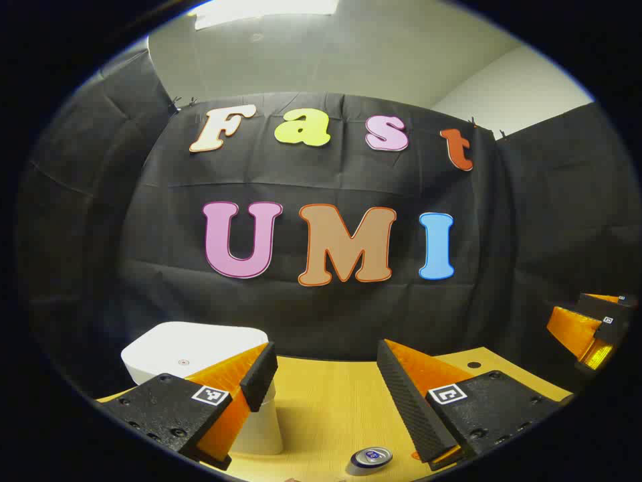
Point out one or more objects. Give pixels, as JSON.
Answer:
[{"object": "wooden desktop", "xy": [328, 409]}]

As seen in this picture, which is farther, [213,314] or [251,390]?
[213,314]

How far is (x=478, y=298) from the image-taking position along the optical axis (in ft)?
2.078

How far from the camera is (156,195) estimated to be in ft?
2.238

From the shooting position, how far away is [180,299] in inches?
25.60

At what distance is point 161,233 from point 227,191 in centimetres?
33.7

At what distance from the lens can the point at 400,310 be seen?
0.667 m

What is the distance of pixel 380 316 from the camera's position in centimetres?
66.7

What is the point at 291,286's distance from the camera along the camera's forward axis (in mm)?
673

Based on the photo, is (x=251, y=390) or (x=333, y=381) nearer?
(x=251, y=390)

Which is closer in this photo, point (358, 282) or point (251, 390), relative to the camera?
point (251, 390)

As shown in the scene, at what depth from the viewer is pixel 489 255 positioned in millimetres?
636

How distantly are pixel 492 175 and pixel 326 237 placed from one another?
0.787 meters

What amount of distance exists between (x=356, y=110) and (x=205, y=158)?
2.206ft

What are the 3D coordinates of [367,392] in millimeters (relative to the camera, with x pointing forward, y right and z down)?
(415, 119, 456)

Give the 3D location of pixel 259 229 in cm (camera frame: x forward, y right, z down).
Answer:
(68.1, -20.3, -4.2)

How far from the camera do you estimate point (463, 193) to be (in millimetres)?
673

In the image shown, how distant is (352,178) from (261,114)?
540mm
